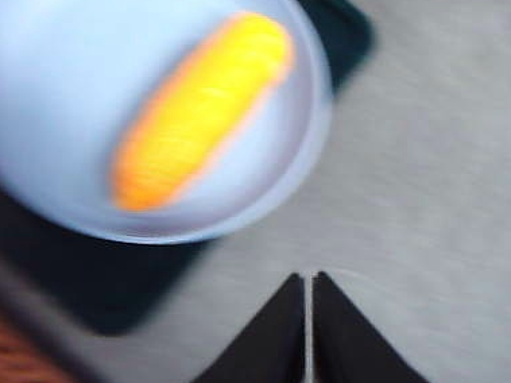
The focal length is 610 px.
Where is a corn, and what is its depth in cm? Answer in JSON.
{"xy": [201, 107], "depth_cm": 33.9}
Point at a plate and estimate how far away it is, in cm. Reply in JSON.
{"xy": [43, 34], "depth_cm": 36.7}
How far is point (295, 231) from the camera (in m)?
0.369
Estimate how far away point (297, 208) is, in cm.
37.4
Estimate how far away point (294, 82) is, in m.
0.379
